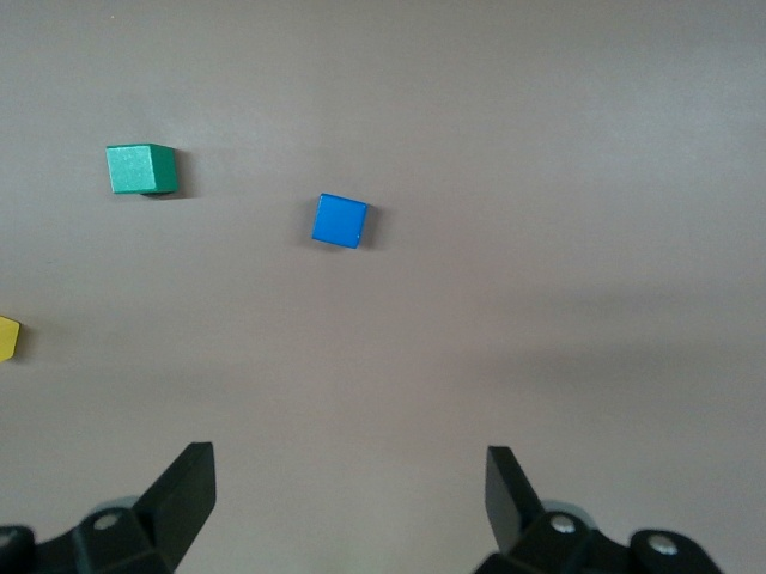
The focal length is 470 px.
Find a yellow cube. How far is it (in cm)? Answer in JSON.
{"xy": [8, 328], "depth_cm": 55.6}
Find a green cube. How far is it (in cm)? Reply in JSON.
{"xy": [141, 168], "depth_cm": 48.5}
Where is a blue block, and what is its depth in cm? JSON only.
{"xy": [339, 221], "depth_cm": 46.4}
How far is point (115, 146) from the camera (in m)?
0.482
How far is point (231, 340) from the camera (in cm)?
56.5
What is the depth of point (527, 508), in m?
0.114
